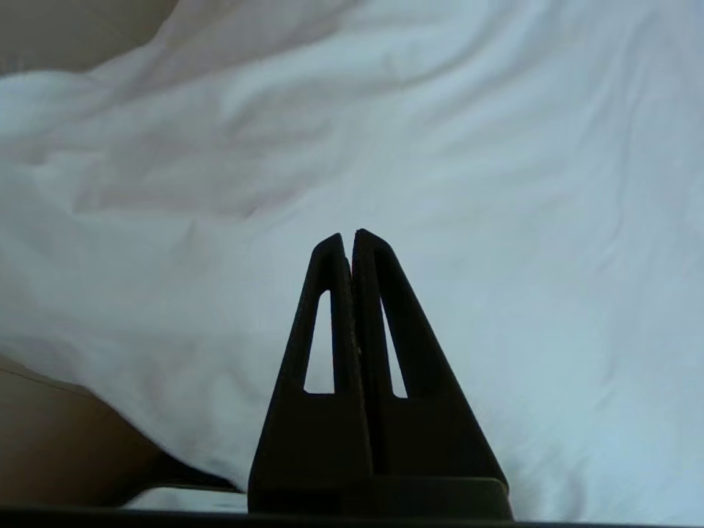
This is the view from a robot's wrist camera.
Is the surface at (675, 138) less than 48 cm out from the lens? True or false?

false

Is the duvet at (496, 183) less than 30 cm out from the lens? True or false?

false

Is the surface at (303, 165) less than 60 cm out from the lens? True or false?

true

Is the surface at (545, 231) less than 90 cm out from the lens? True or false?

true

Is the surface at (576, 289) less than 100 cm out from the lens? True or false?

true

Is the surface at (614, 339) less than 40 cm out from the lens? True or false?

false

